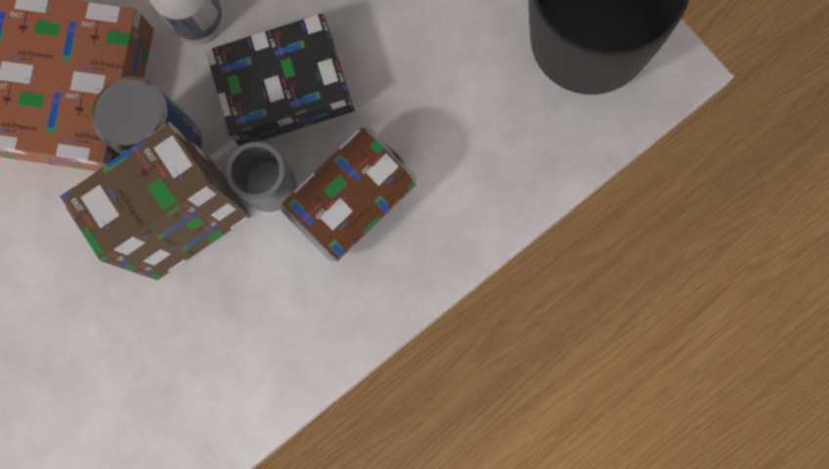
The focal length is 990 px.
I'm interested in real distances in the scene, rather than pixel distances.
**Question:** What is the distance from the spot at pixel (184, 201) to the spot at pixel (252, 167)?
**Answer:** 155 millimeters

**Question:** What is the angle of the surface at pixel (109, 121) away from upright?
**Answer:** 90°

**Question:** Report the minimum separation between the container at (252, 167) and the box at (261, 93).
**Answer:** 19 millimeters

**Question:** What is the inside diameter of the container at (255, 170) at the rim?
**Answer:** 44 millimeters

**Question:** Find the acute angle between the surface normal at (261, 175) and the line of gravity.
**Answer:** 0°

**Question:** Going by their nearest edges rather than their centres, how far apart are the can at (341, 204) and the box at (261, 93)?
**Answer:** 29 millimeters

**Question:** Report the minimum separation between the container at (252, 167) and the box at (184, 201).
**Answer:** 5 millimeters

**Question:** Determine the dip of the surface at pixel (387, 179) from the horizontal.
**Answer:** 36°

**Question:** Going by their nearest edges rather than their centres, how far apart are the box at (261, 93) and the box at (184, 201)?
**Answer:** 28 millimeters

